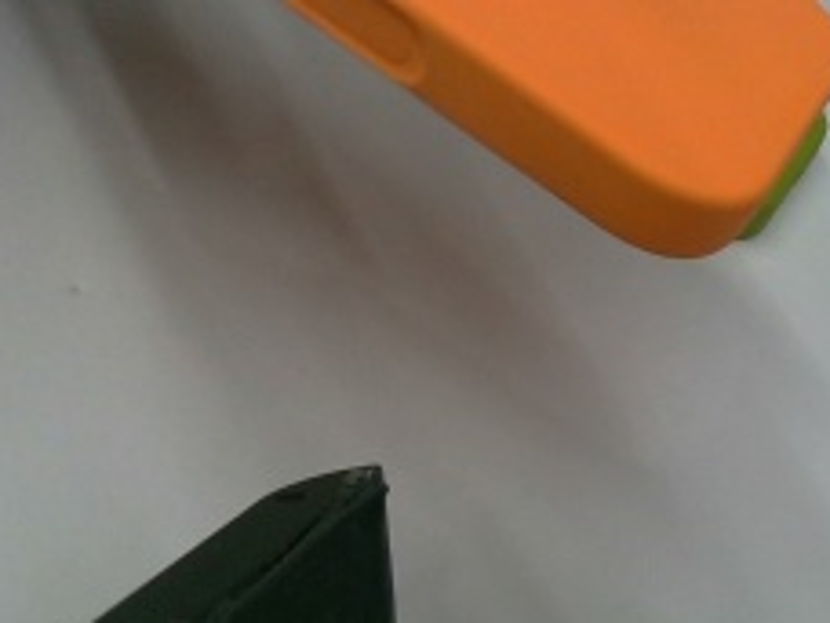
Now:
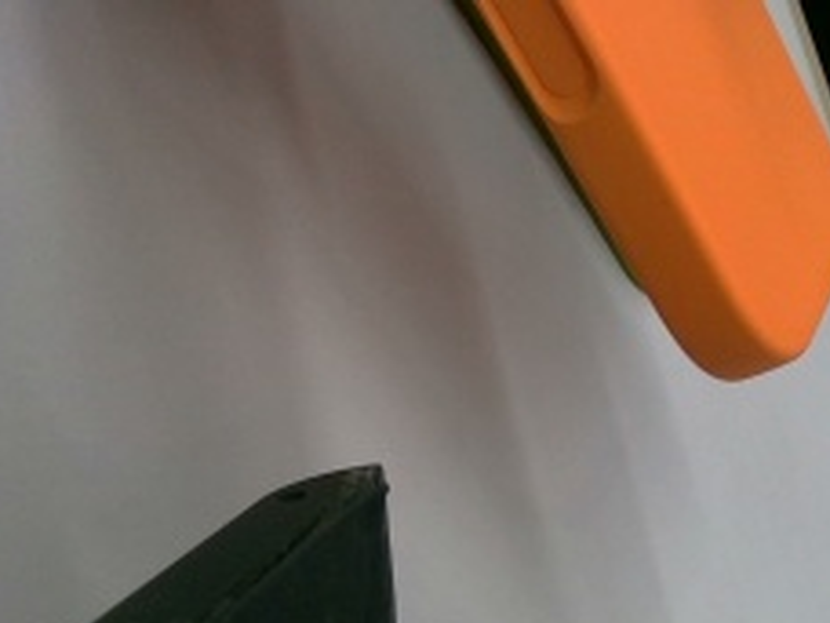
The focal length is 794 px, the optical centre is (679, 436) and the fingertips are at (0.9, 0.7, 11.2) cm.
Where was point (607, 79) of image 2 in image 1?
[422, 20]
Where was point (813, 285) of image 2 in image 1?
[775, 123]
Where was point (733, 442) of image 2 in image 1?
out of view
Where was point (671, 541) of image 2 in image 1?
[823, 453]
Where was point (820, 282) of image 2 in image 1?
[788, 116]
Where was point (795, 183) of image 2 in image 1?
[728, 35]
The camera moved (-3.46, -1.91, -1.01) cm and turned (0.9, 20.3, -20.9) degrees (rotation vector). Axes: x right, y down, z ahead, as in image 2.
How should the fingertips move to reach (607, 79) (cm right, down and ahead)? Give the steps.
Match in image 1: (422, 20)
Lens distortion: small
Without the rotation = (422, 20) rotated by (-0.9, -20.3, 20.9) degrees = (275, -159)
Disparity in x = 275 - 607 = -332 px
Pixels from centre = 275 - 679 = -404 px
Depth = (focal length · move right - pixels from centre · move ahead) / disparity = (794 · (-3.46) - (-404) · (-1.01)) / (-332) = (-2747.24 - 408.04) / (-332) = -3155.28 / (-332) = 9.5 cm
Right of the camera = (x - centre x) · depth / focal length = (607 - 679) · 9.5 / 794 = -0.9 cm
Down from the camera = (y - centre y) · depth / focal length = (79 - 436) · 9.5 / 794 = -4.3 cm
From the fingertips = (right, down, depth) - fingertips = (-0.9, -4.3, 9.5) - (0.9, 0.7, 11.2) = (-1.8, -5.0, -1.7) cm
If I closed now, would that point be between the fingertips? no
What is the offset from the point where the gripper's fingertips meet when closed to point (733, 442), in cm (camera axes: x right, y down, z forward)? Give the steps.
Match in image 1: out of view, so can't triangulate
Depth by eye ≈ 25.7 cm
Right of the camera = (x - centre x) · depth / focal length = (733 - 679) · 25.7 / 794 = 1.7 cm
Down from the camera = (y - centre y) · depth / focal length = (442 - 436) · 25.7 / 794 = 0.2 cm
From the fingertips = (right, down, depth) - fingertips = (1.7, 0.2, 25.7) - (0.9, 0.7, 11.2) = (0.8, -0.5, 14.5) cm
If I closed now, would that point be between the fingertips? no
